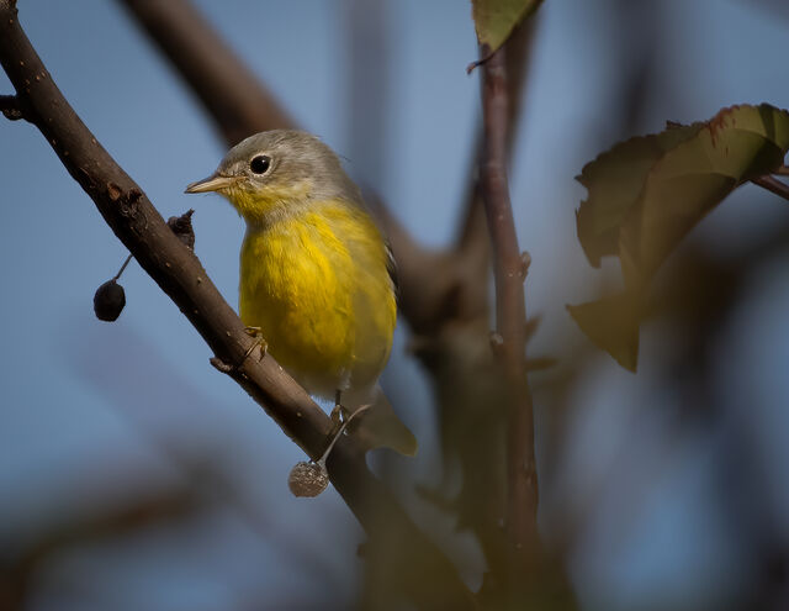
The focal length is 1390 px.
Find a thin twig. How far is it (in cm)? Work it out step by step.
Location: (509, 310)
Opposite edges: (483, 47), (520, 565)
Apparent span = √((520 − 483)² + (565 − 47)²) = 519 px
Physical span ≈ 13.5 cm
Depth = focal length × physical span / apparent span = 1390 × 13.5 / 519 = 36.2 cm
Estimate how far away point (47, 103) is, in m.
0.38
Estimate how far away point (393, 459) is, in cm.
27.3
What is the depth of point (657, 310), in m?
0.27
